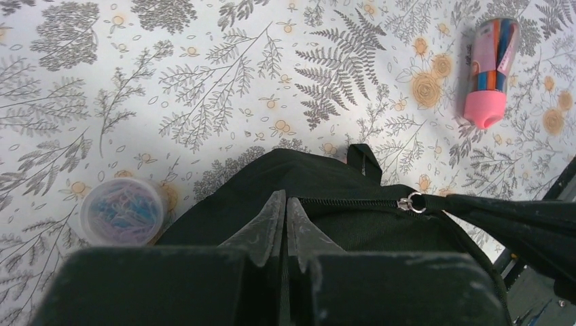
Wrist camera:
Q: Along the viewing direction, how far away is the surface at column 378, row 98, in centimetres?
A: Around 34.9 cm.
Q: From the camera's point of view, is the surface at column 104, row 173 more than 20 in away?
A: No.
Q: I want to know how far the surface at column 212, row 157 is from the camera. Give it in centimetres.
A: Around 29.8 cm.
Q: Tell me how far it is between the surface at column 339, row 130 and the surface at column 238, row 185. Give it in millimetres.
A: Around 133 mm.
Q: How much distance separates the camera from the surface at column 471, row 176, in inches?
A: Around 14.9 in.
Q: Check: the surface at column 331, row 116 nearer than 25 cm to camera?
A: No.
